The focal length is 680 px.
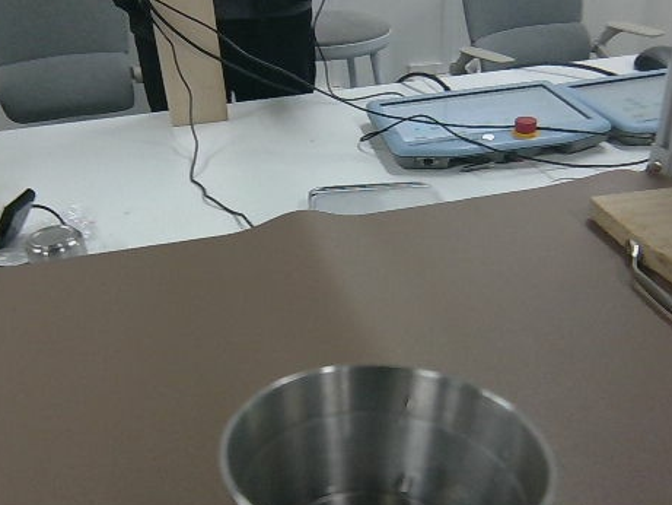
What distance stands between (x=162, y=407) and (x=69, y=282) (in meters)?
0.169

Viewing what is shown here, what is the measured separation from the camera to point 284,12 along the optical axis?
1378mm

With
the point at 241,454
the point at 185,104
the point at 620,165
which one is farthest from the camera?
the point at 185,104

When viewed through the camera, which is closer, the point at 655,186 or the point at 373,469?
the point at 373,469

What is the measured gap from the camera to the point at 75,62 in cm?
204.9

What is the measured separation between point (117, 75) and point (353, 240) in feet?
5.789

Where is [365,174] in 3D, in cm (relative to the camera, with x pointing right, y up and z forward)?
(3.8, 10.3, 90.0)

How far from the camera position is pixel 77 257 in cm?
52.4

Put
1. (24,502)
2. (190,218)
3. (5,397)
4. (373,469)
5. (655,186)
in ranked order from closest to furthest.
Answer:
(373,469)
(24,502)
(5,397)
(655,186)
(190,218)

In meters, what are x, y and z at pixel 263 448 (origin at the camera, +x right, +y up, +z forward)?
(-0.023, -0.063, 0.216)

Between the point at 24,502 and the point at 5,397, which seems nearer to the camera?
the point at 24,502

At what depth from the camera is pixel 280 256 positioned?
0.510 m

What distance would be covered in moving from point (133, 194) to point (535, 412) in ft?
2.147

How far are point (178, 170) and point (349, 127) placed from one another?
277 millimetres

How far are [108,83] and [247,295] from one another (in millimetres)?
1802

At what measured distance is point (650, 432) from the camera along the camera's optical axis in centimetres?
34.6

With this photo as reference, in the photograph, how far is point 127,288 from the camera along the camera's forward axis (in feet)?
1.585

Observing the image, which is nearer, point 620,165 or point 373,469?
point 373,469

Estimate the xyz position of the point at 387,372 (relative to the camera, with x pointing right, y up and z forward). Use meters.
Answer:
(0.017, -0.040, 0.227)

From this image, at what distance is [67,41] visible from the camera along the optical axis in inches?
80.26

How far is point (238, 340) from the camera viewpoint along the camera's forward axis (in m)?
0.425

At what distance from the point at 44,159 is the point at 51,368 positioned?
0.678 m

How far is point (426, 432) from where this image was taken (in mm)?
226
